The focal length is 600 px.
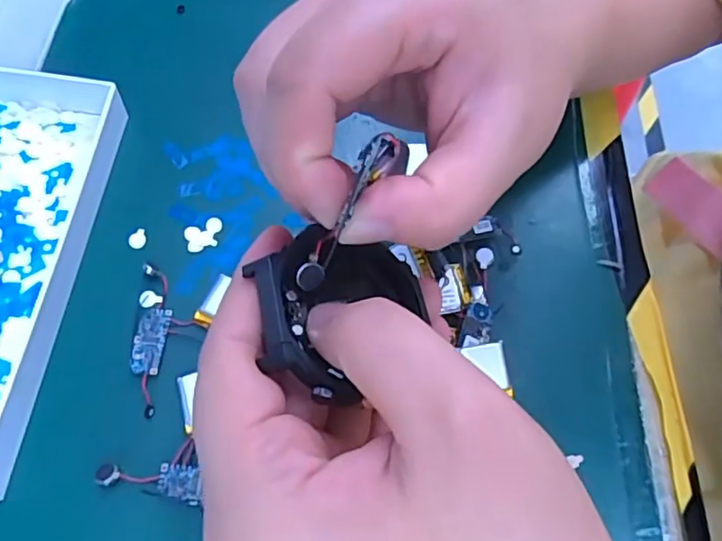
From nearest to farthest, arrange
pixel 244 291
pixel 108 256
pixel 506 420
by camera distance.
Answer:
pixel 506 420, pixel 244 291, pixel 108 256

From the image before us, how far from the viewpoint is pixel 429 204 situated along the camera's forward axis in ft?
0.483

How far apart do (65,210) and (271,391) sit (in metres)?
0.179

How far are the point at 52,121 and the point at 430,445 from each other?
25.2 centimetres

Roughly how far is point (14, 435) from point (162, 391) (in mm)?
56

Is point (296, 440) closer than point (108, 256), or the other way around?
point (296, 440)

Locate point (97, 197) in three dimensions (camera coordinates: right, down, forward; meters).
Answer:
(-0.123, -0.035, 0.272)

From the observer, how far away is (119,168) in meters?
0.278

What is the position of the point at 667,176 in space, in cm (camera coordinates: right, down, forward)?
(20.3, -6.5, 40.4)

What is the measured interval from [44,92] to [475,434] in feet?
0.873

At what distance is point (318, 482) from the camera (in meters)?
0.127

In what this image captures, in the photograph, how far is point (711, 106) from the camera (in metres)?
0.456

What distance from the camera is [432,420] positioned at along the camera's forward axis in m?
0.125

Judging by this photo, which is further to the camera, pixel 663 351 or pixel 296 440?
pixel 663 351

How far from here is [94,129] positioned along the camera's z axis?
0.285m

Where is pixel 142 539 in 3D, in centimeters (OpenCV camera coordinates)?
(-8.0, 9.5, 23.1)

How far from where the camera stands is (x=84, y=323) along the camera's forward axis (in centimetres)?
25.0

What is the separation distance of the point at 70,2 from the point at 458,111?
0.269m

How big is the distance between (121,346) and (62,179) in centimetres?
8.8

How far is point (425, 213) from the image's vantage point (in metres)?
0.148

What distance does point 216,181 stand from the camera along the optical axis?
27.9 cm

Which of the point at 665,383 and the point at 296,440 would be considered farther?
the point at 665,383

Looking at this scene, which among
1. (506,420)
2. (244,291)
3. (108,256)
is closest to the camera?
(506,420)
